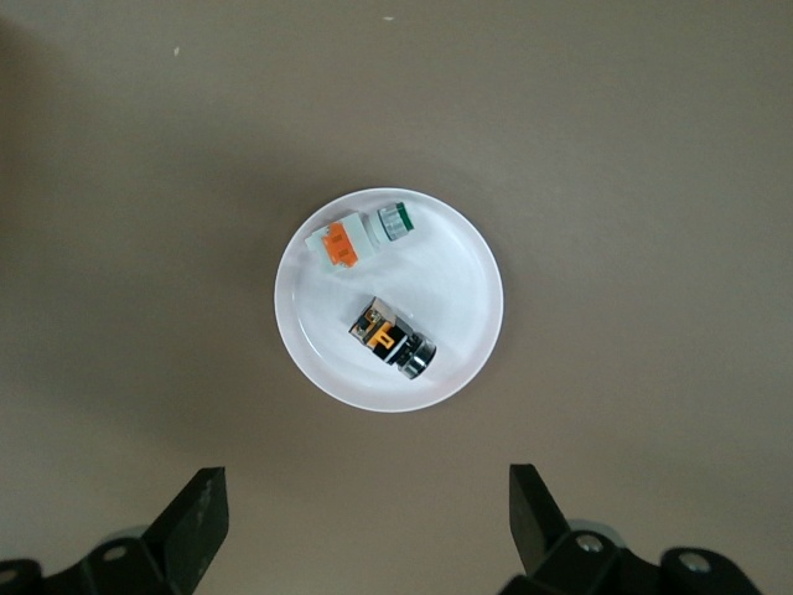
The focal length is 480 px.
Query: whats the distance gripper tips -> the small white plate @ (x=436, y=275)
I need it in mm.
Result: 245 millimetres
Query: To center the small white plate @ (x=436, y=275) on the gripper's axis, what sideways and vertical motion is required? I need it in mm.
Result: right 43 millimetres, then up 52 millimetres
